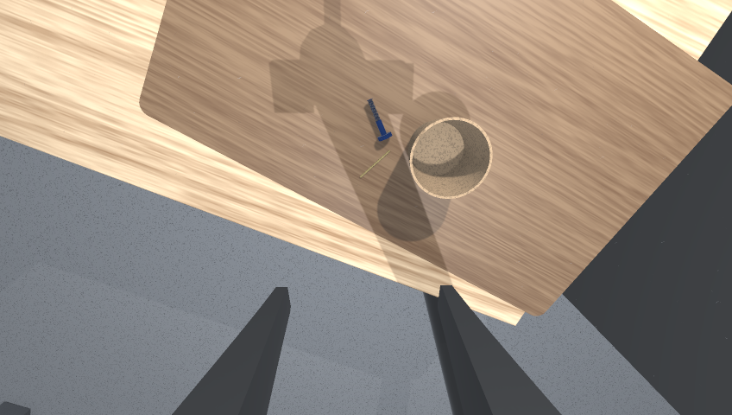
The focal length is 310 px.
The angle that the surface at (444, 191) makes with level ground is 86°.
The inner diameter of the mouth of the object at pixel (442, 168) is 8.3 cm.
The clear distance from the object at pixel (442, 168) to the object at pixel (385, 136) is 2.4 cm.
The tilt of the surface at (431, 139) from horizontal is 0°.
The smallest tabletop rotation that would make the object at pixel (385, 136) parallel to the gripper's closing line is 66°.
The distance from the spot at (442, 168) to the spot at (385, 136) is 9.1 cm.
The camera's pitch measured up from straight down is 19°.
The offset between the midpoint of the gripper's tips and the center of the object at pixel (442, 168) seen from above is 9.3 cm.
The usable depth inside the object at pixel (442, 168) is 8.1 cm.
